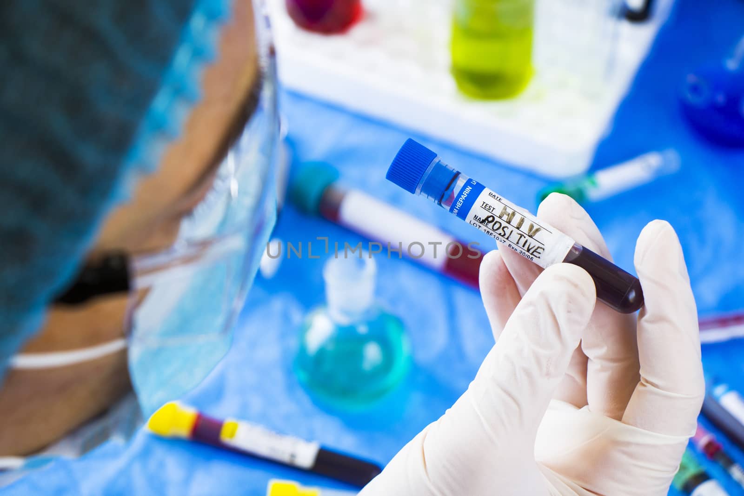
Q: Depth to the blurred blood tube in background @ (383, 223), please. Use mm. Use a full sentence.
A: The distance from the camera to the blurred blood tube in background @ (383, 223) comes out to 385 mm.
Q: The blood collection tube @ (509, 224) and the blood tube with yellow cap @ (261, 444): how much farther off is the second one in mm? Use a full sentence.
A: Relative to the blood collection tube @ (509, 224), the blood tube with yellow cap @ (261, 444) is further back by 66 mm.
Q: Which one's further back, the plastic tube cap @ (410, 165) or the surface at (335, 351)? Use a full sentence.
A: Of the two, the plastic tube cap @ (410, 165) and the surface at (335, 351), the farther is the surface at (335, 351).
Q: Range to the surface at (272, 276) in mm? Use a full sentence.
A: The distance between the lens and the surface at (272, 276) is 382 mm.
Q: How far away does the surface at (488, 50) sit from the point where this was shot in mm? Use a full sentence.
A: The surface at (488, 50) appears at a camera distance of 397 mm.
